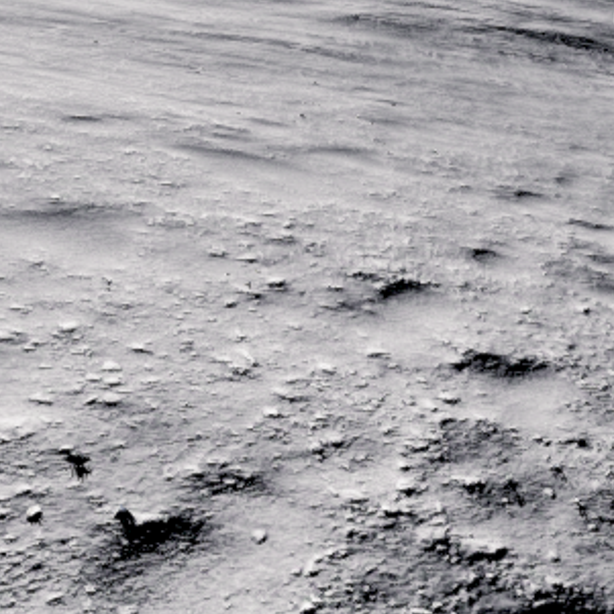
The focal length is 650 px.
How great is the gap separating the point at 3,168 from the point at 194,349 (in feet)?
9.02

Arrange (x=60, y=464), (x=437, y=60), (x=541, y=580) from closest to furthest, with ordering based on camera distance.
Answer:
(x=541, y=580) < (x=60, y=464) < (x=437, y=60)

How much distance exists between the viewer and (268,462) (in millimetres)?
2627

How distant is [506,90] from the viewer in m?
15.3

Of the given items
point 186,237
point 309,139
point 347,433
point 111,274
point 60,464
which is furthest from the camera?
point 309,139

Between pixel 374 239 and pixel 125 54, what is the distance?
8.55 meters

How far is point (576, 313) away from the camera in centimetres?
475

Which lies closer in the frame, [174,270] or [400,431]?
[400,431]

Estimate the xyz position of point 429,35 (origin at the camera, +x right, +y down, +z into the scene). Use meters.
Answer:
(3.88, -7.90, 21.30)

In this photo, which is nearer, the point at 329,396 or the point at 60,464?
the point at 60,464

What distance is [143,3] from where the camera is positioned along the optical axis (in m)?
20.0

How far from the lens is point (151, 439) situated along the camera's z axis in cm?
265

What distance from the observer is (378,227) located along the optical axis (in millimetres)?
5719

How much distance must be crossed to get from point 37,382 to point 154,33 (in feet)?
45.6

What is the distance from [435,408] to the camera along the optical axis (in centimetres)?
323

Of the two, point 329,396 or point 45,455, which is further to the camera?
point 329,396

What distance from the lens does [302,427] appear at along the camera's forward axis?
9.55 feet

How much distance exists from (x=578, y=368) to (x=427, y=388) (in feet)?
3.88

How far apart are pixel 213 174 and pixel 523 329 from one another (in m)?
3.20

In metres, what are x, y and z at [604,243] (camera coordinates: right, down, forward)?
(3.11, -0.65, 6.64)

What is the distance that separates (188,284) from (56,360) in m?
1.13

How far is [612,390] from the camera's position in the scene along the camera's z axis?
3707 mm

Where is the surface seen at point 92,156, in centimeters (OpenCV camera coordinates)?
(-168, -115, 608)
